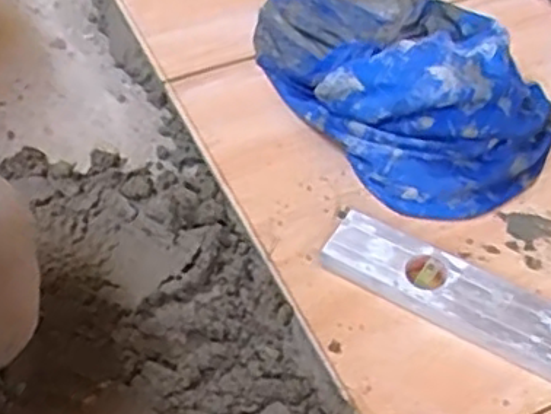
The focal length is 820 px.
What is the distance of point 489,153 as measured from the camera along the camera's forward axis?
2.011ft

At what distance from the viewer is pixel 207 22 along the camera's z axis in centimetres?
78.5

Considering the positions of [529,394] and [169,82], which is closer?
[529,394]

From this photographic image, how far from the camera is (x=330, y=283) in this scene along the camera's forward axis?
58.3 cm

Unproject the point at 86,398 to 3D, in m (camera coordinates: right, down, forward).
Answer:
(-0.124, 0.126, 0.546)

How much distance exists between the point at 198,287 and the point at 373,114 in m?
0.183

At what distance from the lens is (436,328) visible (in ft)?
1.820

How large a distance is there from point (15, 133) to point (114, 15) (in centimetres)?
17.0

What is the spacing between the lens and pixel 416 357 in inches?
21.31

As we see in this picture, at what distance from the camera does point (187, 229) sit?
2.040 feet

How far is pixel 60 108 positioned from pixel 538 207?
422mm

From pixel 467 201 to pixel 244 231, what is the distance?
172 mm

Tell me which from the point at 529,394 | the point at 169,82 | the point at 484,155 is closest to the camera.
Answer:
the point at 529,394

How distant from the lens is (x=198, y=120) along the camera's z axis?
2.250ft

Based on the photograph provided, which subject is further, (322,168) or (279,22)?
(279,22)

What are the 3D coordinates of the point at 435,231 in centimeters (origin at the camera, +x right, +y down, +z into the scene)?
(12.1, 1.8, 61.3)

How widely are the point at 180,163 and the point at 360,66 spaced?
0.180m

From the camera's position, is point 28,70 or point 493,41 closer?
point 493,41

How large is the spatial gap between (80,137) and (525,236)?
1.244 ft

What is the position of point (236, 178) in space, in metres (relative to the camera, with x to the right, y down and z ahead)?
(-0.030, -0.022, 0.640)

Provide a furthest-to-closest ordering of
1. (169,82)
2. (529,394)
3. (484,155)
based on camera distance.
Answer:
(169,82) > (484,155) > (529,394)

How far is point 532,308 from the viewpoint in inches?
21.50

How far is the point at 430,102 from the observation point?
1.965 ft
